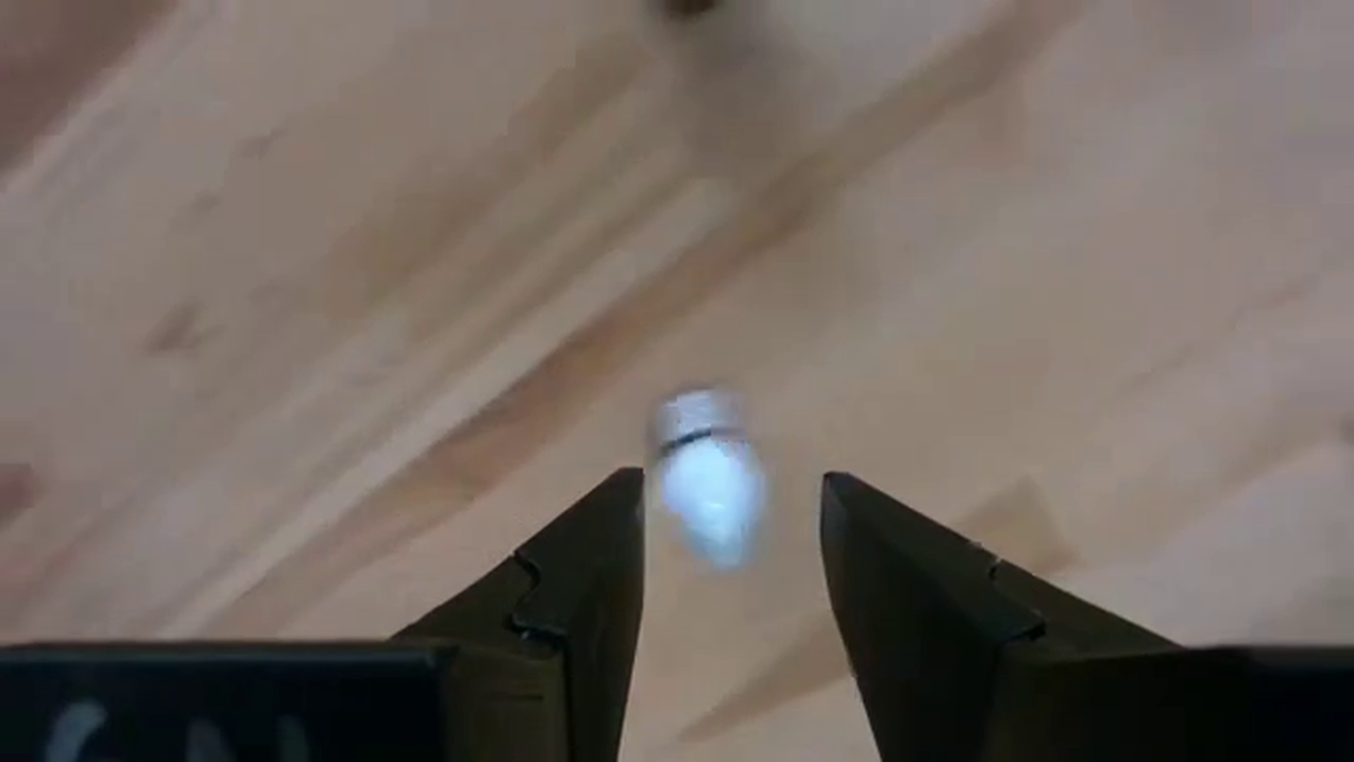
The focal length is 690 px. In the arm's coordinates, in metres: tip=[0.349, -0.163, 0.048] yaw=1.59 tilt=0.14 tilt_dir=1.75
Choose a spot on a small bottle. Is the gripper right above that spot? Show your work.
Small bottle: pixel (711, 477)
Going straight down, the gripper lands at: (729, 472)
Offset right in the picture ≈ -0.003 m
Offset up in the picture ≈ -0.001 m
Picture right, in the arm's axes = (cos(yaw), sin(yaw)) = (cos(1.59), sin(1.59)) = (-0.019, 1.000)
Picture up, in the arm's axes = (-sin(yaw), cos(yaw)) = (-1.000, -0.019)
Move = offset right × picture right + offset up × picture up = -0.003 × (-0.019, 1.000) + (-0.001) × (-1.000, -0.019) = (0.001, -0.003) m
Goal = tip + move = (0.349, -0.163) + (0.001, -0.003) = (0.350, -0.166) m
Distance to move = √(0.001² + (-0.003)²) = 0.003 m
Lined up (within 0.02 m)? 0.003 < 0.02, so yes
